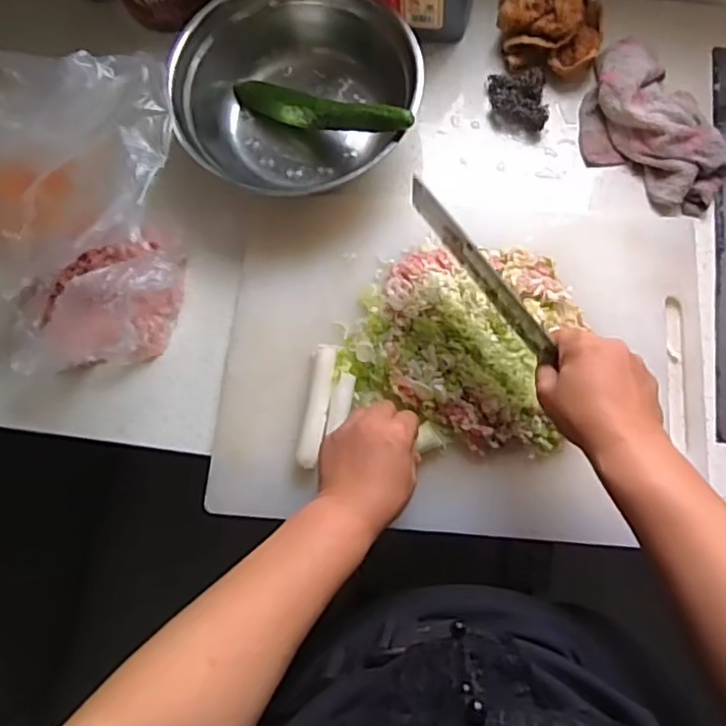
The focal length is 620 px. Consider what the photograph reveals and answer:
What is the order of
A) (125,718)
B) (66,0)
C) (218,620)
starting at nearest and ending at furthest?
(125,718), (218,620), (66,0)

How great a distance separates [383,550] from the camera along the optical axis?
4.171 feet

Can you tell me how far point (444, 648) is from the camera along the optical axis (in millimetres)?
361

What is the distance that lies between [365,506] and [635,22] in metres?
0.69

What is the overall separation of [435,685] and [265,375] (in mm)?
346

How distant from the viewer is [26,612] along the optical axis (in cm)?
117.0

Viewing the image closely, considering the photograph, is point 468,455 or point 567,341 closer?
point 567,341

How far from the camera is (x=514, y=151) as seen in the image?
65.3cm

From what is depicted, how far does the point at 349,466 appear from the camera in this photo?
1.622 ft

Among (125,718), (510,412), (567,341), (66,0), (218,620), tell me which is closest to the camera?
(125,718)

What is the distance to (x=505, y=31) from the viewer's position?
0.64 meters

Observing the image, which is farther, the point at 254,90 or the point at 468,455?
the point at 254,90

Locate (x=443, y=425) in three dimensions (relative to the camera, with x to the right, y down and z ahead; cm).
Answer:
(7.9, 5.3, 58.8)

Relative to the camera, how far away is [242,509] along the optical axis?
597 mm

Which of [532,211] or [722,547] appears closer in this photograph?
[722,547]

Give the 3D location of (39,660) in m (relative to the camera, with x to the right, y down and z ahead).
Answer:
(-0.562, 0.511, 1.233)

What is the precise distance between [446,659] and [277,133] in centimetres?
54.6

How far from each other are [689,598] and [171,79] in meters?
0.62

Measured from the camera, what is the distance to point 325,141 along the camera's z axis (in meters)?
0.68

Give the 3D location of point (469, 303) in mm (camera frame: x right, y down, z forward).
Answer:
(107, -62, 591)

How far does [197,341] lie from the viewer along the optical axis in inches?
25.39

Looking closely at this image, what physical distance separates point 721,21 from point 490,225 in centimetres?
40.4

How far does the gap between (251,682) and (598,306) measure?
0.45m
